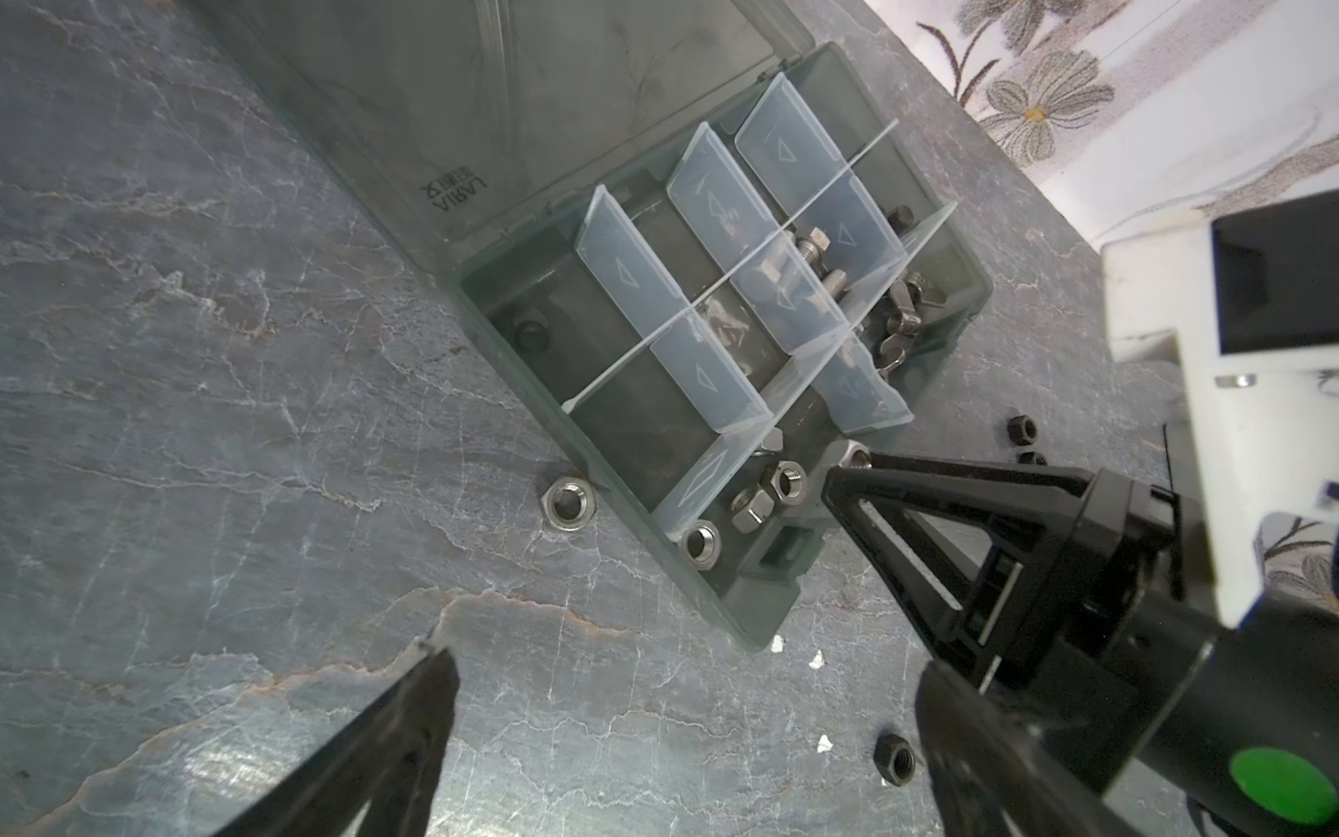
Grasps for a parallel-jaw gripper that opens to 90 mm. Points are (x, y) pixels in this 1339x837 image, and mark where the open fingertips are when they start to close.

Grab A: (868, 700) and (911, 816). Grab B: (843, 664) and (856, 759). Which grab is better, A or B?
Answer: A

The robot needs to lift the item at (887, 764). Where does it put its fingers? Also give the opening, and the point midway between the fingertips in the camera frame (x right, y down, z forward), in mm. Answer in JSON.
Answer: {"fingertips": [[879, 800], [898, 714]], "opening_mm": 45, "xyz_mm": [121, 191, 278]}

